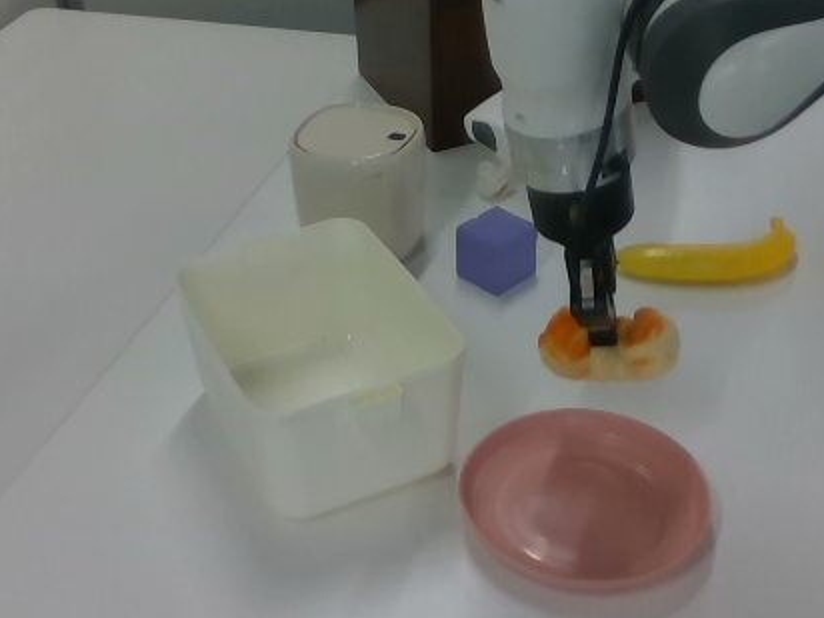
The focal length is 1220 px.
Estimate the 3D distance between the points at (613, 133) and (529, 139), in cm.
5.6
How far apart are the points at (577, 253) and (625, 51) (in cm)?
15.4
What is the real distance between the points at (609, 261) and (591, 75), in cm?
17.4
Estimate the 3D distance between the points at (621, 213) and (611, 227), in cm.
1.2
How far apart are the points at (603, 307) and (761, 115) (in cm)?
21.5
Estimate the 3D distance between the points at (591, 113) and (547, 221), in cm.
10.2
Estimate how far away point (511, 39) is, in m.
0.769
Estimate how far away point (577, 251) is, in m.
0.881
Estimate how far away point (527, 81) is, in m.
0.785
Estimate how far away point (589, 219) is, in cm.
86.1
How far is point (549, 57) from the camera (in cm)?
76.6
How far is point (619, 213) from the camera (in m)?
0.867
